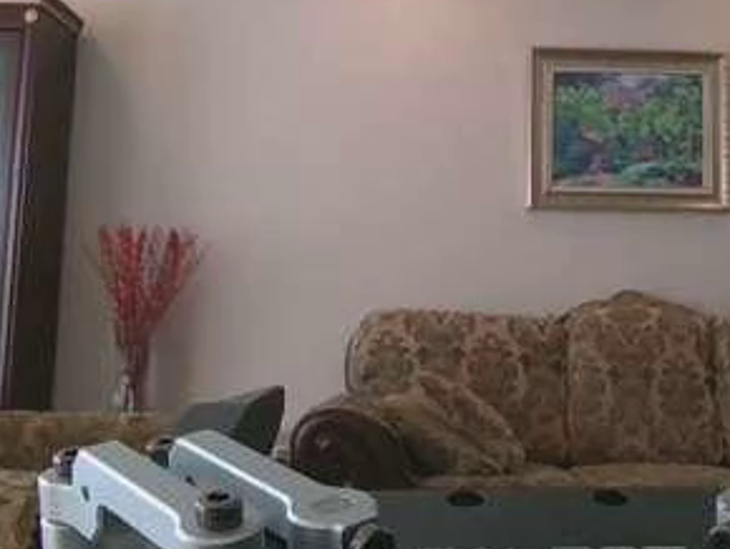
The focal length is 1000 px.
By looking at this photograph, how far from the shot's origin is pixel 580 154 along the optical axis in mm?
3695

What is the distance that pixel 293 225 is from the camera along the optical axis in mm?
3756

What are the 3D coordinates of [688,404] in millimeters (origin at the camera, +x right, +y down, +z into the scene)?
(1095, 437, 3310)

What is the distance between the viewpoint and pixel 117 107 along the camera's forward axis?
150.69 inches

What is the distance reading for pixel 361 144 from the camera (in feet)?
12.325

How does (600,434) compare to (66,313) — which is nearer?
(600,434)

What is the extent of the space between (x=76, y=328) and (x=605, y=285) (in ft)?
6.411

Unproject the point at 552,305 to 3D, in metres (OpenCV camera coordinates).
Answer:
(0.701, 0.114, 3.666)

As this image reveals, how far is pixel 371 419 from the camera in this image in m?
2.850

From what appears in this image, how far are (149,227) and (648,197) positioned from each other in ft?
6.148

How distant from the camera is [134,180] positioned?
12.484 ft

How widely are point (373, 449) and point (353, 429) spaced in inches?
3.10

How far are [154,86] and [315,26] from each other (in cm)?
65.4

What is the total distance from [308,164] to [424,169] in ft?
1.434

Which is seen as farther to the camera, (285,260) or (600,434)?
(285,260)

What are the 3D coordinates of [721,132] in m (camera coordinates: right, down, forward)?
(1.363, -0.541, 3.647)

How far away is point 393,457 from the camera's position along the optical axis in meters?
2.842

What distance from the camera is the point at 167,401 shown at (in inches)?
137.78

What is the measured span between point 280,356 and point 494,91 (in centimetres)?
127.4

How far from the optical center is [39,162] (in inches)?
139.47

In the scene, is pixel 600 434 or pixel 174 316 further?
pixel 174 316
